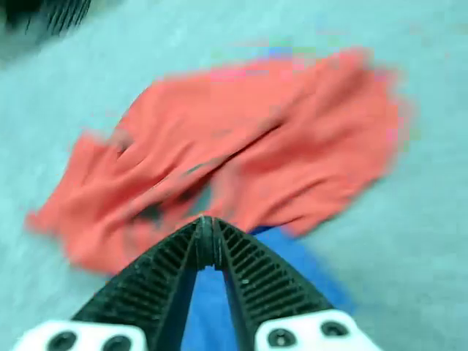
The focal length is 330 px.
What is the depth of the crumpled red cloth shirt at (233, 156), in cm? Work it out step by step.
Real size ≈ 32.5 cm
Edge pixels: (51, 194), (403, 121)
Size in pixels = sqrt((403 - 51)^2 + (194 - 121)^2) = 359 px
Distance from the camera = focal length * real size / size in pixels = 330 * 32.5 / 359 = 29.9 cm
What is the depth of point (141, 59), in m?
0.35
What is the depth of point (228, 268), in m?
0.10
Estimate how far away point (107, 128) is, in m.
0.34
